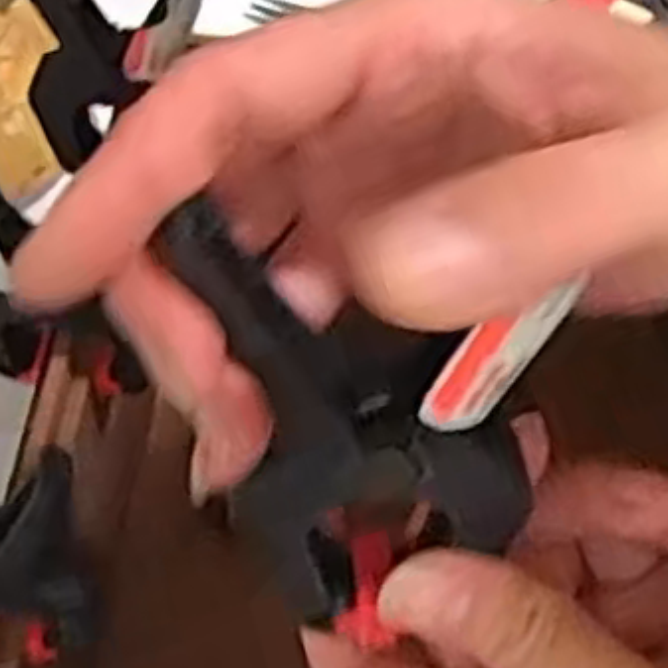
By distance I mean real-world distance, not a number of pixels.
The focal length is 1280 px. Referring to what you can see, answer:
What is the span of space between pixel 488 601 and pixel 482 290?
92mm

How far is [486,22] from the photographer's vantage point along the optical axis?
0.689ft

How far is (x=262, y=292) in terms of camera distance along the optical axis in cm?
24.5

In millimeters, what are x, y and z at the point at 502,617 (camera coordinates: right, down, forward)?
(32, 54, 251)

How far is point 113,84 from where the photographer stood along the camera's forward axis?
40.0 cm

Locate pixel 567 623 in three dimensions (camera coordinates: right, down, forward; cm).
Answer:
(4.4, 5.5, 24.9)

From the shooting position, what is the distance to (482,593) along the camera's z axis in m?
0.252

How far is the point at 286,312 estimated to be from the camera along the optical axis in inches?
9.73

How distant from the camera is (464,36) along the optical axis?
208 millimetres

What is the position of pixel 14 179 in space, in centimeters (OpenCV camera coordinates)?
(-15.6, -7.5, 61.5)

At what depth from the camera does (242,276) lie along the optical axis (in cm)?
24.2

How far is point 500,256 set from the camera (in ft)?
0.592

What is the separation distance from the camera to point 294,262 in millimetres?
244
